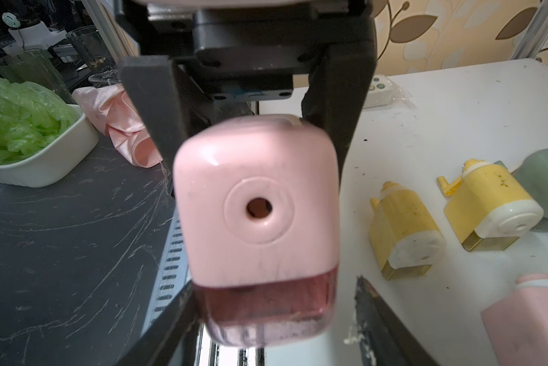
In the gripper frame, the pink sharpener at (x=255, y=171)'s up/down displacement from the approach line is 5.6 centimetres up.
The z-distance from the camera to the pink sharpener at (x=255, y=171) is 6.8 centimetres.
